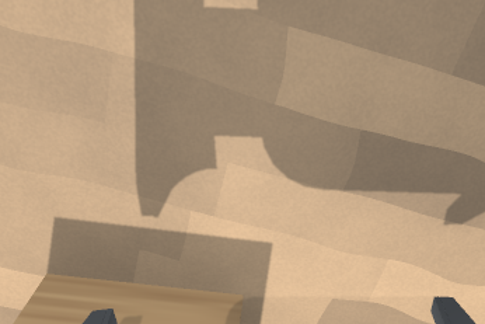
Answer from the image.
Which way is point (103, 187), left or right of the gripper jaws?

left

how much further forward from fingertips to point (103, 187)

0.023 meters

